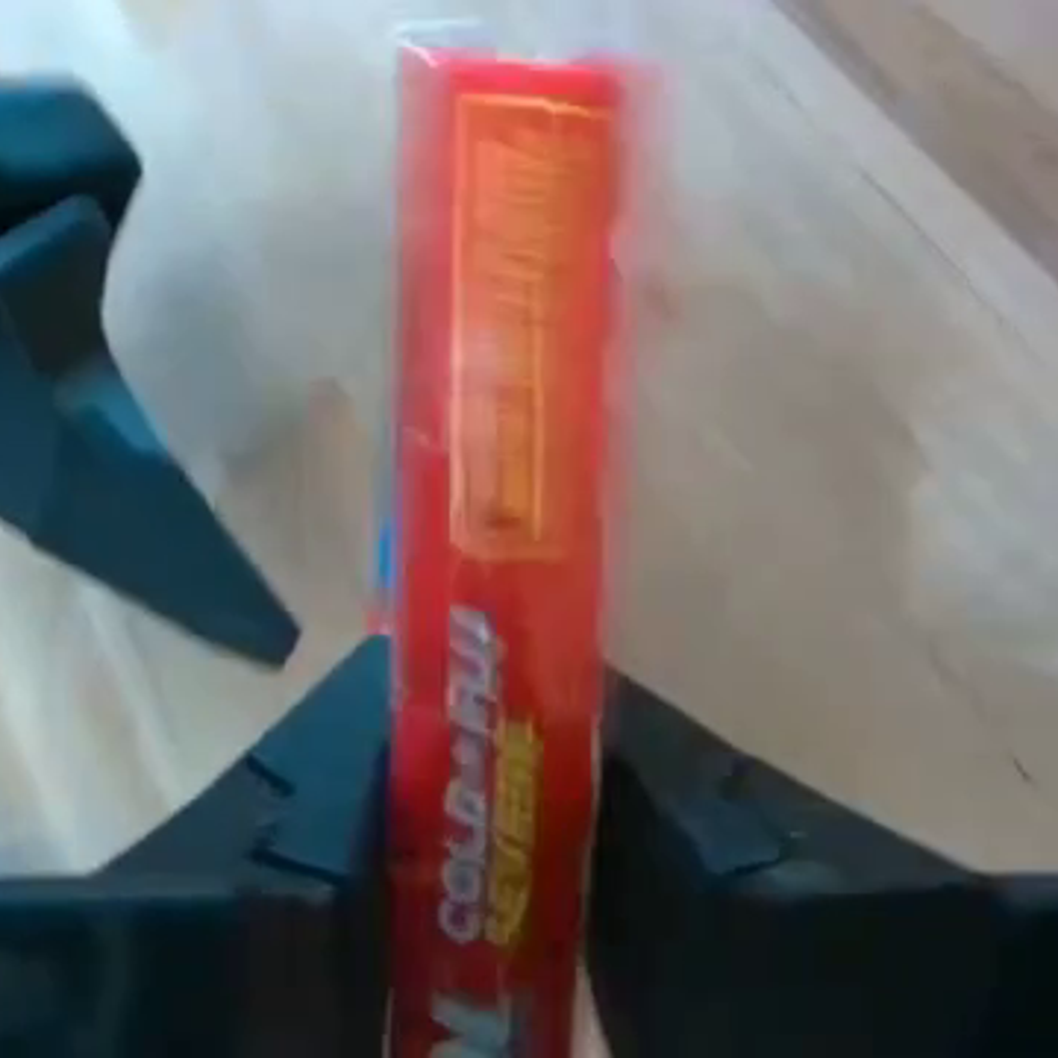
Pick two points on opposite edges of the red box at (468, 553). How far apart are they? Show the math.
Actual span ≈ 1.6 cm
Edge pixels: (395, 552), (601, 555)
Span in pixels = √((601 − 395)² + (555 − 552)²) = 206 px
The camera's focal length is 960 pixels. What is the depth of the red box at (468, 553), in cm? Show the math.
Distance = focal length × actual span ÷ span in pixels = 960 × 1.6 ÷ 206 = 7.5 cm
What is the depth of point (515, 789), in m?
0.074
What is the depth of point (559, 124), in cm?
6.9
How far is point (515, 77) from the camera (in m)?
0.069
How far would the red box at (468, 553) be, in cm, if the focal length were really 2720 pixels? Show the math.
Distance = focal length × actual span ÷ span in pixels = 2720 × 1.6 ÷ 206 = 21.1 cm
